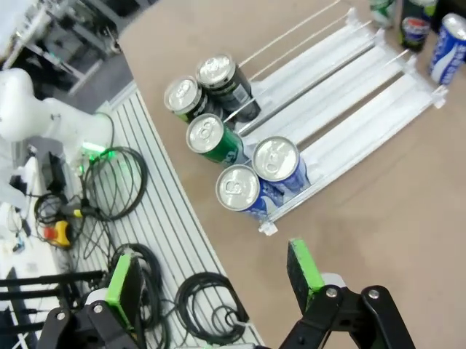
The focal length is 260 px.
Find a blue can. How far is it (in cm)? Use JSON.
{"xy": [242, 192], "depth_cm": 28.7}
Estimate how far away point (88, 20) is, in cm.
200.8
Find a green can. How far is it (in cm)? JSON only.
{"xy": [211, 139], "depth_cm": 31.4}
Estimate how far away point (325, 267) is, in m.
0.366
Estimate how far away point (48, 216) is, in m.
0.760
